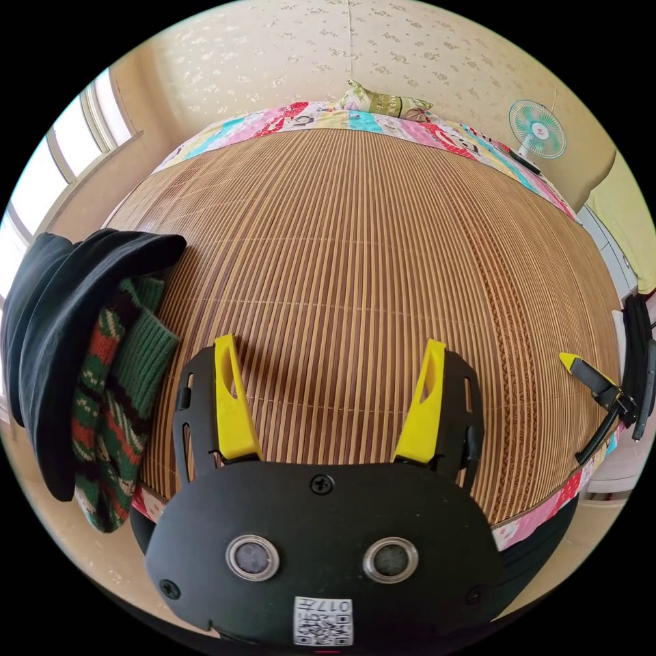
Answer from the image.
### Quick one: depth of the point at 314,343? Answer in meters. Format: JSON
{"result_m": 0.183}

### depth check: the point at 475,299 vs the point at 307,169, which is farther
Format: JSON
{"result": "point at 307,169"}

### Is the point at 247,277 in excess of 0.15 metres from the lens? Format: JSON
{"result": true}

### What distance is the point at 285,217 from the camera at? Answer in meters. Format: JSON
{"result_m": 0.243}

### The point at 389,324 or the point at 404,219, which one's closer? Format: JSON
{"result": "point at 389,324"}

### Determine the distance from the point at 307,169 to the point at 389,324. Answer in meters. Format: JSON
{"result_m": 0.346}

